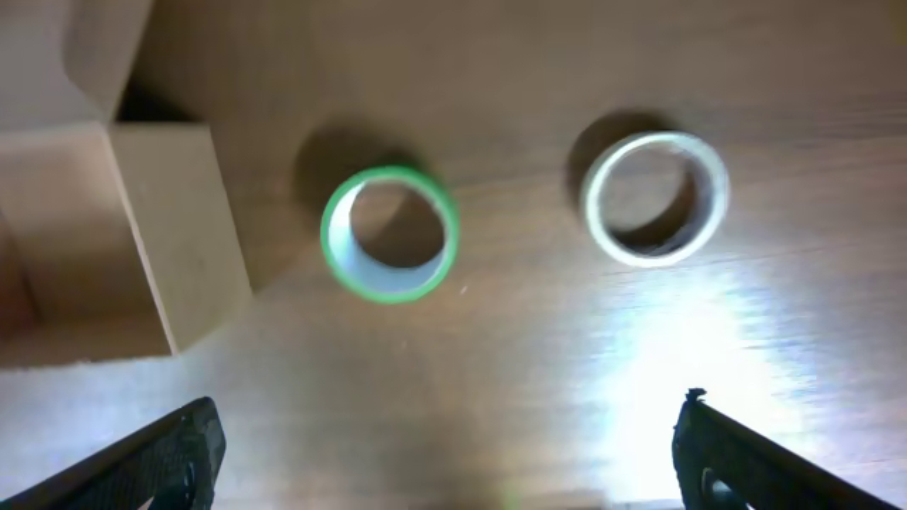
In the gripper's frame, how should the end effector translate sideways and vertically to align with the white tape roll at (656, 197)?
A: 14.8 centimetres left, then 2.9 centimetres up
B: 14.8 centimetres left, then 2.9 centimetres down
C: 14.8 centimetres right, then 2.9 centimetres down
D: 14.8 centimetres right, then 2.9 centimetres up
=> C
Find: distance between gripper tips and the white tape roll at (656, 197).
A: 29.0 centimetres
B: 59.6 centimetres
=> A
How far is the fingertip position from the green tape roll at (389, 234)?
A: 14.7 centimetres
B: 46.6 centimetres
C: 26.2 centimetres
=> C
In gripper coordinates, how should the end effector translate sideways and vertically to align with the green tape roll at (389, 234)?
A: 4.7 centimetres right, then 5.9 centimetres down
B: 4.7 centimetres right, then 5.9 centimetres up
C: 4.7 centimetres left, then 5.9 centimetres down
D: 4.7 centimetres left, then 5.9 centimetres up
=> C
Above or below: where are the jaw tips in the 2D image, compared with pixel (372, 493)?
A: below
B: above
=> B
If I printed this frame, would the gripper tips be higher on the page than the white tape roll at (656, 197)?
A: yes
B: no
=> B
